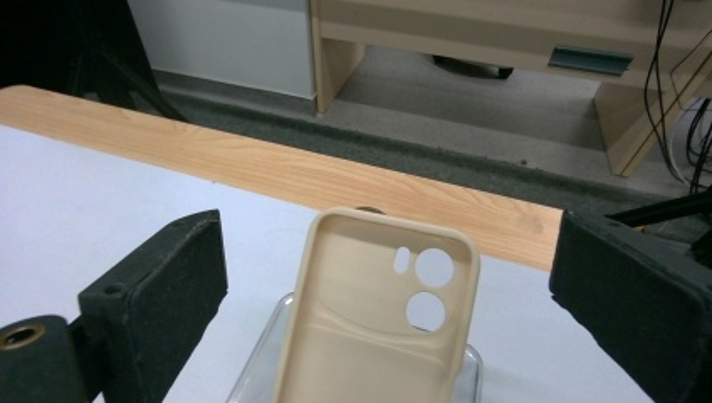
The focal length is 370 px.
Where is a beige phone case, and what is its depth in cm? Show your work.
Location: (361, 356)
Edges: (294, 302), (466, 333)
Size in the image = √((466 − 294)² + (333 − 302)²) = 175 px
True size ≈ 8.0 cm
Depth = focal length × true size / size in the image = 370 × 8.0 / 175 = 16.9 cm
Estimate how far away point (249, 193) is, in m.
0.338
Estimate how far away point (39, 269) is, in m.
0.277
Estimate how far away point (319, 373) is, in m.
0.170
